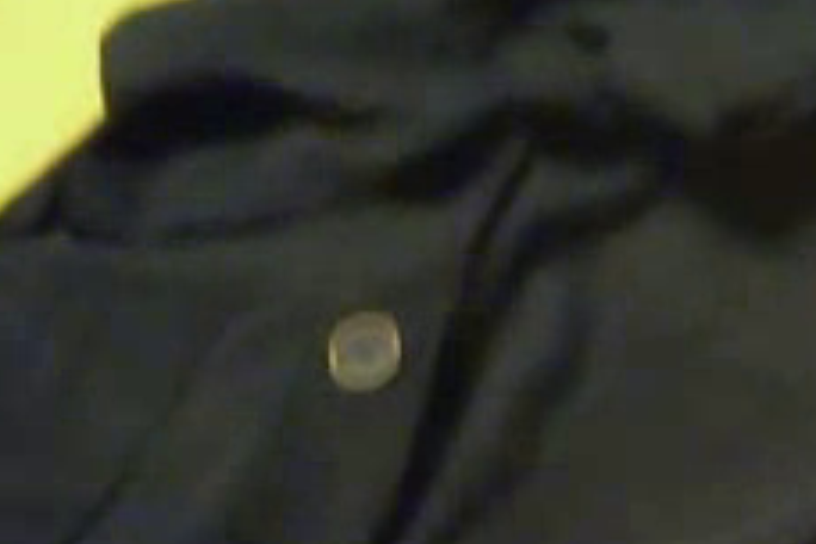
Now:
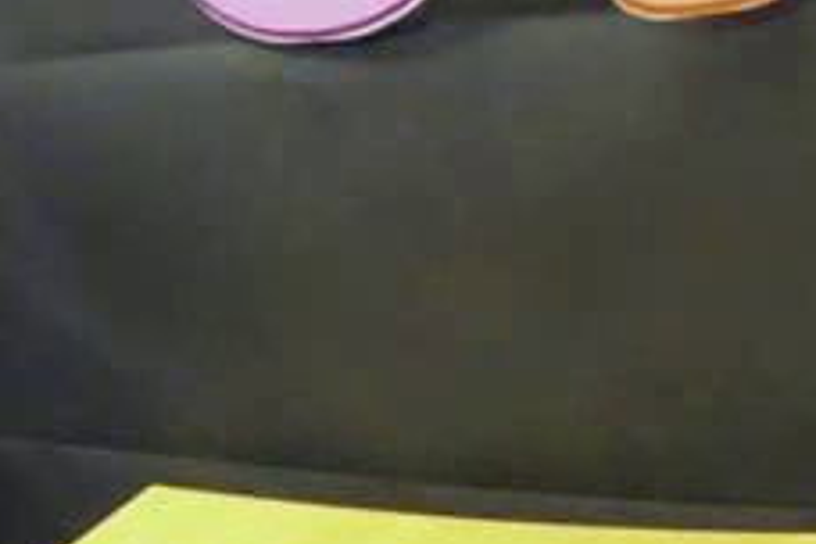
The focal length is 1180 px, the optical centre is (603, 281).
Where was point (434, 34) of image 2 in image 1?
out of view
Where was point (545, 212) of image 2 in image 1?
out of view
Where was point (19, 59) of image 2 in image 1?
out of view
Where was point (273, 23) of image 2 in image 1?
out of view
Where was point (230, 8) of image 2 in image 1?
out of view
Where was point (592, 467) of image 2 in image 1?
out of view
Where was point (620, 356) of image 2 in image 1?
out of view
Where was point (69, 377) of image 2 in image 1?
out of view
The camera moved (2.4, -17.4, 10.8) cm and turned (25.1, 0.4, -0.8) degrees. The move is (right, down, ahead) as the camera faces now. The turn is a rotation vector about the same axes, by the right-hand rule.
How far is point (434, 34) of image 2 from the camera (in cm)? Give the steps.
In image 1: out of view, so can't triangulate
Depth by eye: about 73.1 cm
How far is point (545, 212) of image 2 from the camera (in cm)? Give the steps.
In image 1: out of view, so can't triangulate
Depth by eye: about 74.5 cm
